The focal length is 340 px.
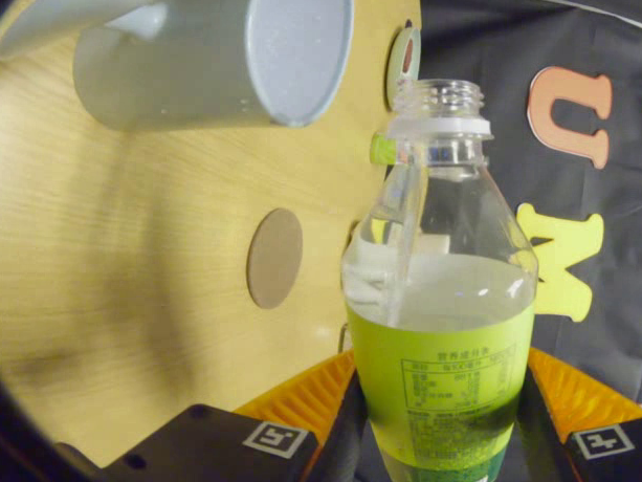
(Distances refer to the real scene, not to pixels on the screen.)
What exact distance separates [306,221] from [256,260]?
109 millimetres

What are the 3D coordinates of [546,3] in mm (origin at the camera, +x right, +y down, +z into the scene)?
(611, -869, 617)

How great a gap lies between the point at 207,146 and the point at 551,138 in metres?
0.855

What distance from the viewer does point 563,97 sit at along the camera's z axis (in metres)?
0.659

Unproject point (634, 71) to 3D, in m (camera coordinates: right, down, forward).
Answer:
(0.910, -0.617, 0.567)

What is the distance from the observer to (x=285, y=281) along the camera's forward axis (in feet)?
1.100

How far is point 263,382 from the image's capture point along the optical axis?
1.008 feet

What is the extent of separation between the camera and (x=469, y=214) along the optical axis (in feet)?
0.288

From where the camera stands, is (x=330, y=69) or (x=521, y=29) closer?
(x=330, y=69)

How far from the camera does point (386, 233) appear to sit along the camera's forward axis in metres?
0.097

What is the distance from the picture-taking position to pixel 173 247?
0.185 m

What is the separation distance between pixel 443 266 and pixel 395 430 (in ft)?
0.244

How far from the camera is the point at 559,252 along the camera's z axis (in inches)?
27.98

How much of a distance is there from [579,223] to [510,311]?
0.863 m

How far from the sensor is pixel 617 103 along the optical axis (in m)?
0.609

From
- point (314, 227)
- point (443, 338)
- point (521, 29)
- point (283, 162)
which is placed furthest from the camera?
point (521, 29)

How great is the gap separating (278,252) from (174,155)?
16.1cm

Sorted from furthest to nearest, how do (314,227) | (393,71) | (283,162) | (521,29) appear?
(521,29), (393,71), (314,227), (283,162)

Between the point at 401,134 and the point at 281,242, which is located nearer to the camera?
the point at 401,134

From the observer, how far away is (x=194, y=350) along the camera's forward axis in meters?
0.208

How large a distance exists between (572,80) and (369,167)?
27.24 inches

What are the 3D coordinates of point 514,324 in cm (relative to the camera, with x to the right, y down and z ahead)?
(5.3, 2.9, 8.3)

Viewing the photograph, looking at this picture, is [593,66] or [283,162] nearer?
[283,162]
